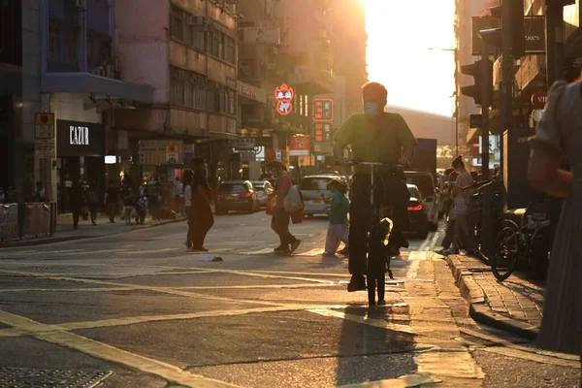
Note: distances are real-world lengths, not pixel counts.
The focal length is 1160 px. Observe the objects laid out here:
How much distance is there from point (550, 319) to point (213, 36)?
63.7 meters

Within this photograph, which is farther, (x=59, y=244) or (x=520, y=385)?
(x=59, y=244)

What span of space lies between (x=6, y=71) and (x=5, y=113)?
1417 millimetres

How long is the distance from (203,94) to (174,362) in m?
57.5

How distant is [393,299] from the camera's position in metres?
11.7

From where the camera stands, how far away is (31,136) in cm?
4066

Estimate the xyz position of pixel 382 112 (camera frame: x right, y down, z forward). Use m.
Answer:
(0.87, -0.77, 10.97)

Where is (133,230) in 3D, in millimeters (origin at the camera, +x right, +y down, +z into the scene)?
(-5193, 1198, 38219)

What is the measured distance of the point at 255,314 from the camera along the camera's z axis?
945 cm

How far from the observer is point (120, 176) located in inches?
2057

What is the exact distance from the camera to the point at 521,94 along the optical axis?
42.0 metres

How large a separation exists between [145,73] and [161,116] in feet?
7.30

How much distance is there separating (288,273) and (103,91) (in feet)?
100

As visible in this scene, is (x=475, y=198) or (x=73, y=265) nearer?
(x=73, y=265)

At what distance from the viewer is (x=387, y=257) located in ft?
36.4

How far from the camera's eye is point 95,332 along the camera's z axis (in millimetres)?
8148

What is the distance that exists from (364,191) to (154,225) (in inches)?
1269

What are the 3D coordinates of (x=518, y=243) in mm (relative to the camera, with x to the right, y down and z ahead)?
(2820, 619, 14383)

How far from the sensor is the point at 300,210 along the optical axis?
74.4 ft

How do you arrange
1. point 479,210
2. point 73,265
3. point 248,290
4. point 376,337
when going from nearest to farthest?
point 376,337
point 248,290
point 73,265
point 479,210

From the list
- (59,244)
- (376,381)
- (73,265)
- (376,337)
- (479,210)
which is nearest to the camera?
(376,381)

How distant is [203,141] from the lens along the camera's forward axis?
66875mm

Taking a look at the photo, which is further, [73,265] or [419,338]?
[73,265]
